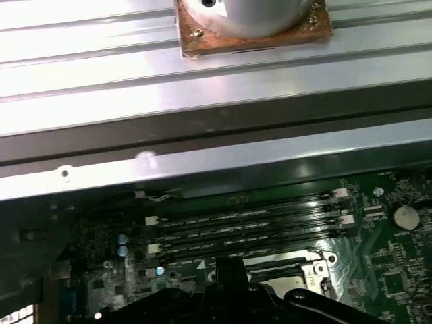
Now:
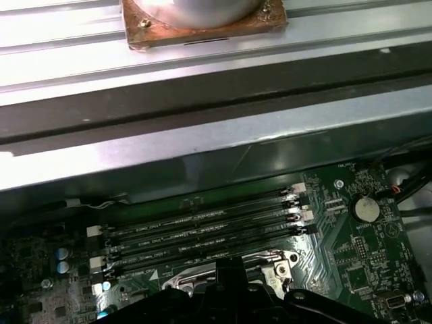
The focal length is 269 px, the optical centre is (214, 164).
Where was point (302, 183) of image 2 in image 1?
[343, 189]
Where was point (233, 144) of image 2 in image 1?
[319, 154]
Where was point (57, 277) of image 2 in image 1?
[116, 260]
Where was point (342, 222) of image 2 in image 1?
[380, 228]
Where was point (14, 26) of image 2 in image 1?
[83, 35]
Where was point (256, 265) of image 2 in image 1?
[296, 263]
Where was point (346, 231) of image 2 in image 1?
[384, 237]
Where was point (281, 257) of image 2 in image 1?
[320, 257]
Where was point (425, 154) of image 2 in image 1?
out of view
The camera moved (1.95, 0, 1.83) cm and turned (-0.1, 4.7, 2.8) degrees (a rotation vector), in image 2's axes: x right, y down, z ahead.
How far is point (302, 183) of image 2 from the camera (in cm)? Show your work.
In image 1: (343, 189)
Lens distortion: small
Corrected for the turn = (343, 189) rotated by (0.1, -4.7, -2.8) degrees = (318, 182)
Shift in x = 318 - 302 = 16 px
Pixels from centre = 318 - 214 = 104 px
Depth = (focal length * move right - pixels from centre * move ahead) / shift = (269 * 1.95 - 104 * 1.83) / 16 = (524.55 - 190.32) / 16 = 334.23 / 16 = 20.9 cm
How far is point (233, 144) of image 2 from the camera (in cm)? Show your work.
In image 1: (319, 154)
Lens distortion: small
Corrected for the turn = (319, 154) rotated by (0.1, -4.7, -2.8) degrees = (294, 149)
Shift in x = 294 - 233 = 61 px
Pixels from centre = 294 - 214 = 80 px
Depth = (focal length * move right - pixels from centre * move ahead) / shift = (269 * 1.95 - 80 * 1.83) / 61 = (524.55 - 146.4) / 61 = 378.15 / 61 = 6.2 cm
